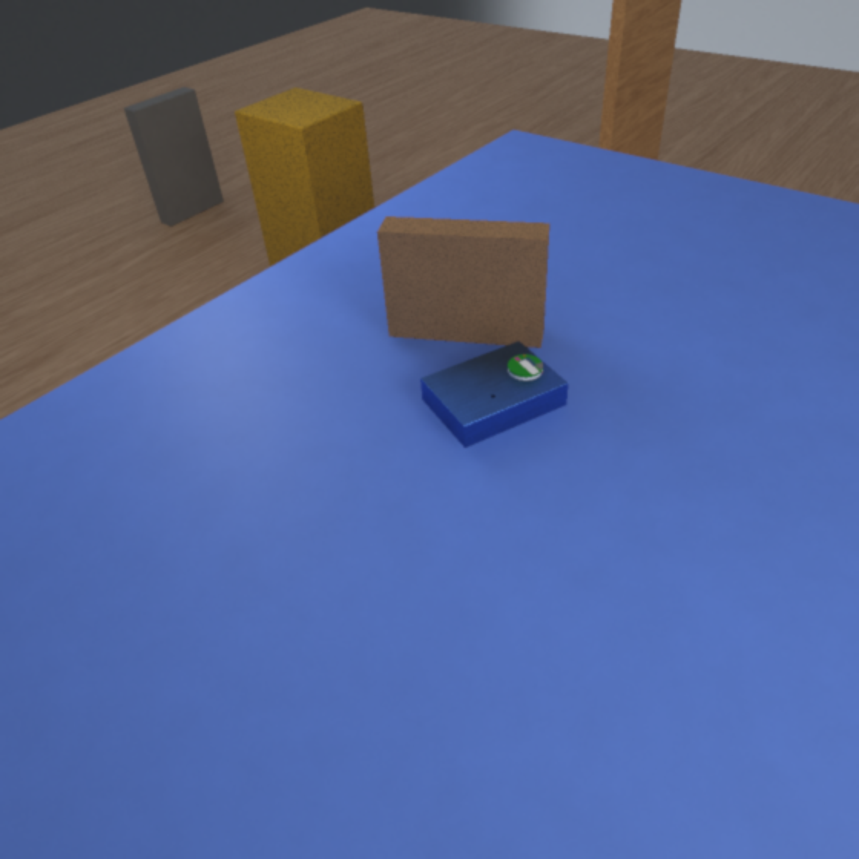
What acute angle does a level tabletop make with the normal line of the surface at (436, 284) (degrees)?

approximately 0 deg

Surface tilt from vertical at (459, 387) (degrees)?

approximately 90 deg

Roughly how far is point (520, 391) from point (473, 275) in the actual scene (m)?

approximately 0.191 meters

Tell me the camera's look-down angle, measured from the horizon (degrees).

approximately 42 deg

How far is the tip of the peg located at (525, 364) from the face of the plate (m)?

approximately 0.008 meters

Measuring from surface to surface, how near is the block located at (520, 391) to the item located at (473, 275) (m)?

approximately 0.037 meters

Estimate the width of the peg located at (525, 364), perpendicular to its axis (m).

approximately 0.047 meters

